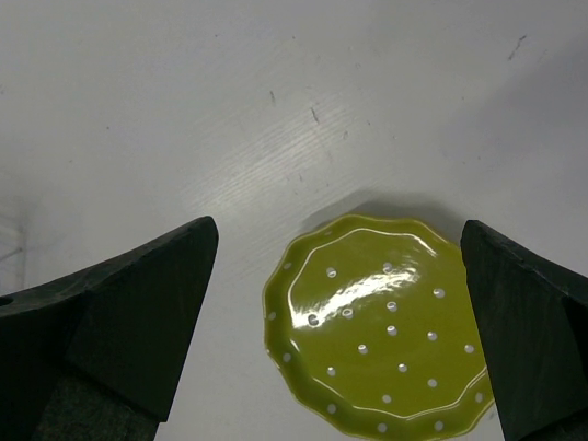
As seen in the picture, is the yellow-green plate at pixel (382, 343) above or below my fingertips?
In the picture, the yellow-green plate at pixel (382, 343) is below the fingertips.

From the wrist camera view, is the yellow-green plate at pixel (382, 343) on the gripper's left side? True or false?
false

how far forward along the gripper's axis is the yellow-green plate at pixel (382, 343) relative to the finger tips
About 37 mm, forward only.

